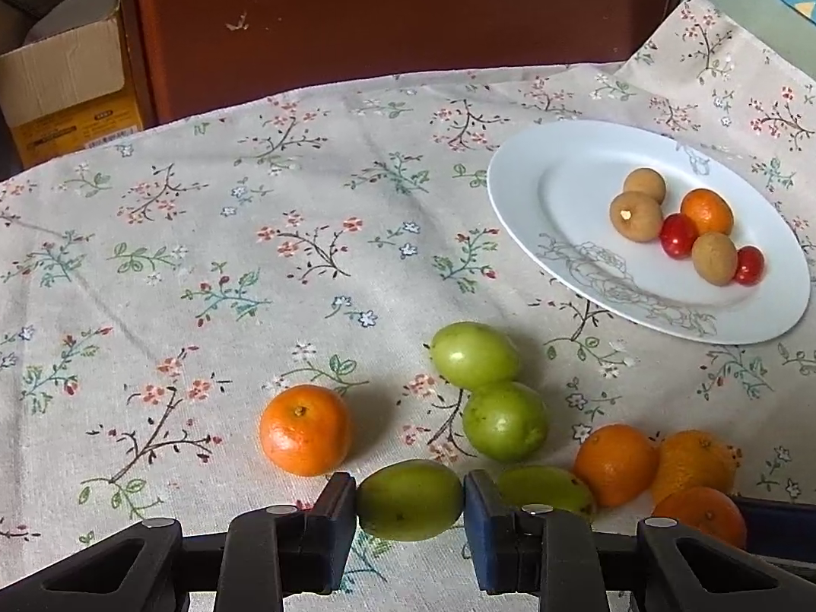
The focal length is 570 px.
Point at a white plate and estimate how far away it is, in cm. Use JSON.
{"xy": [554, 179], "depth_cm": 32.9}
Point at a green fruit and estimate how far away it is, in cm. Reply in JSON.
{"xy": [406, 501], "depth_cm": 14.3}
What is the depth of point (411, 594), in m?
0.18
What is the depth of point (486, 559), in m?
0.10
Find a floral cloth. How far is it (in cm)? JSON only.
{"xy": [144, 288], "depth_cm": 25.7}
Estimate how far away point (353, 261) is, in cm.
27.5
